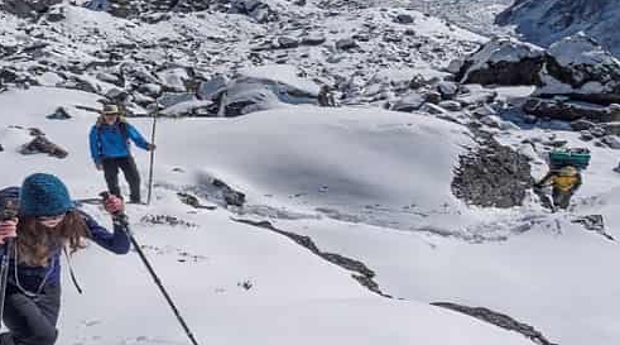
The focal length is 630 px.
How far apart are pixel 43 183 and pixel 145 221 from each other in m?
6.30

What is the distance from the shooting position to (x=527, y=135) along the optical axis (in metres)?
31.1

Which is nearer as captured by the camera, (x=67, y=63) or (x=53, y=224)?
(x=53, y=224)

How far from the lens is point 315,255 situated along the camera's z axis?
10936mm

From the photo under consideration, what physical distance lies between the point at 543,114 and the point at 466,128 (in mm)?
14524

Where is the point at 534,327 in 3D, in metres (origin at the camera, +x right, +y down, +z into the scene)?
(3.43, 2.40, 10.29)

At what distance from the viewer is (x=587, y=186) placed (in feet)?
79.2

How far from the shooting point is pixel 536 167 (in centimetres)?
2379

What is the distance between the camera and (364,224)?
16.5 meters

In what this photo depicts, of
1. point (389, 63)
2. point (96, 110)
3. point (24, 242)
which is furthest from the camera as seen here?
point (389, 63)

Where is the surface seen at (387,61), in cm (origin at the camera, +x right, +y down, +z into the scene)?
(706, -1046, 5995)

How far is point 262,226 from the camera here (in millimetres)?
12760

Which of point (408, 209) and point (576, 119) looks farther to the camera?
point (576, 119)

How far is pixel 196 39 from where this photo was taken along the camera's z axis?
71394 millimetres

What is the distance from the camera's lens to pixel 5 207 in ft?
15.3

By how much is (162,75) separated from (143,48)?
70.1 ft

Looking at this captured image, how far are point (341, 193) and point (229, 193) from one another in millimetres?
3213

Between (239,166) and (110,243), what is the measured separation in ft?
43.6

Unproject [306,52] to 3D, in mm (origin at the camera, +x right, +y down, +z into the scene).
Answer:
(-497, -12086, 63181)

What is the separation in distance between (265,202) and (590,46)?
26481 mm

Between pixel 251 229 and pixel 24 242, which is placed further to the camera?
pixel 251 229

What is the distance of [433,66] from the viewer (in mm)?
59243

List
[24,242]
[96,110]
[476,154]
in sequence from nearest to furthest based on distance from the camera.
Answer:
1. [24,242]
2. [476,154]
3. [96,110]
